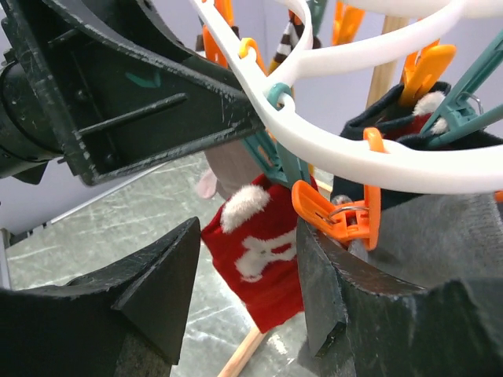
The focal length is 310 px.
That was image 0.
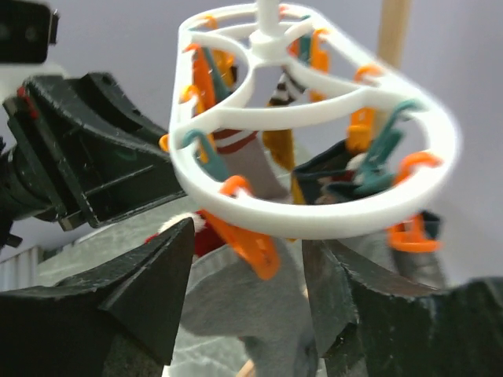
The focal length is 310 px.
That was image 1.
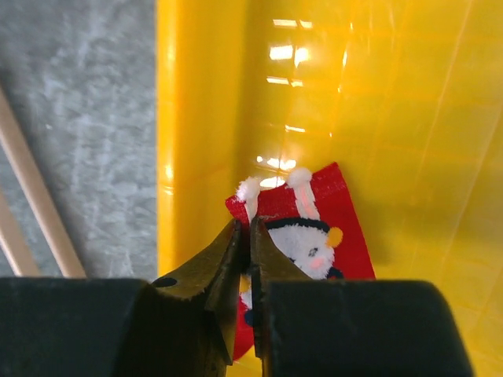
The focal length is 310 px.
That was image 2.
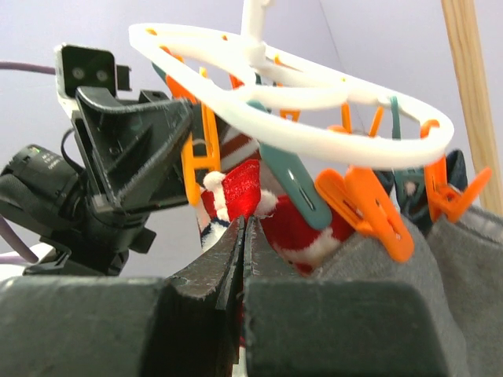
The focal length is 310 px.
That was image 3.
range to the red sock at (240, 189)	15 cm
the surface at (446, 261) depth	17 cm
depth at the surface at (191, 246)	74 cm
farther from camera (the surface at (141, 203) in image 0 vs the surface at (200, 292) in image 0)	the surface at (141, 203) in image 0
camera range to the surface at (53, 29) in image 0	13 cm
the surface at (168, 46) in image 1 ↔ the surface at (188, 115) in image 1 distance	55 cm
